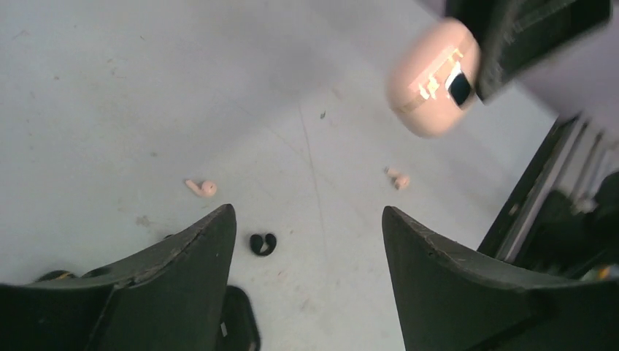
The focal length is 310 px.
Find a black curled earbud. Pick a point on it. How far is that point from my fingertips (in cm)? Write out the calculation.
Where the fingertips would meet: pixel (306, 213), depth ≈ 14.9 cm
Black curled earbud: pixel (256, 241), depth ≈ 30.0 cm
Forward = object depth - fingertip depth = 30.0 - 14.9 = 15.1 cm
Right of the fingertips ≈ -5.0 cm
Down from the fingertips ≈ 4.5 cm
Straight-line distance = sqrt(forward^2 + right^2 + down^2) = sqrt(15.1^2 + (-5.0)^2 + 4.5^2) = 16.5 cm
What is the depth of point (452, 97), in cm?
14.8
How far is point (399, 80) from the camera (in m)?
0.15
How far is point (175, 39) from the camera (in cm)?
39.7
